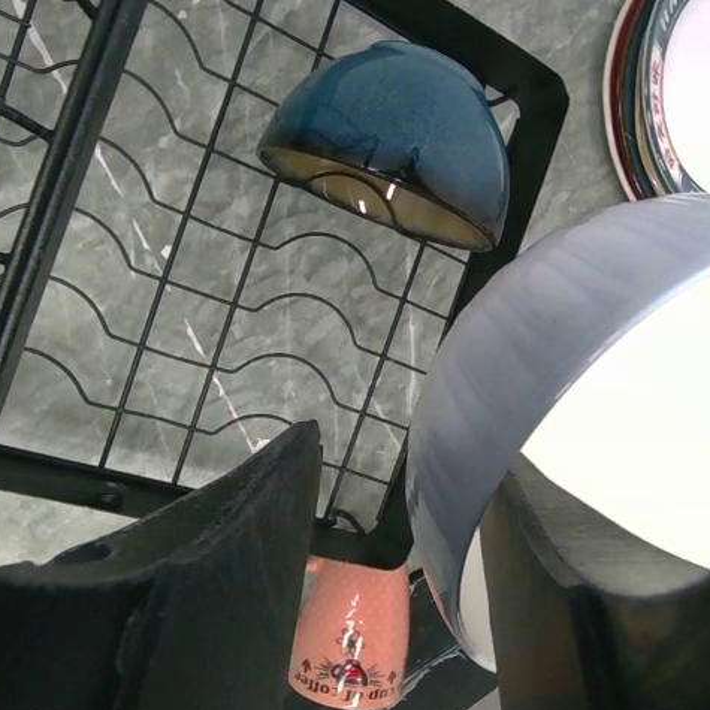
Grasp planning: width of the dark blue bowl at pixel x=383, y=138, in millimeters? Roughly 102 millimeters.
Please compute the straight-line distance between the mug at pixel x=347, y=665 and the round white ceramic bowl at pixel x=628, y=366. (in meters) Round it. I get 0.27 meters.
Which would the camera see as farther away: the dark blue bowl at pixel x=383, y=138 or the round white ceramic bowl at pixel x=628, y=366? The dark blue bowl, by depth.
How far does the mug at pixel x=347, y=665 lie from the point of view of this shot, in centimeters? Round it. Estimated at 36 centimeters.
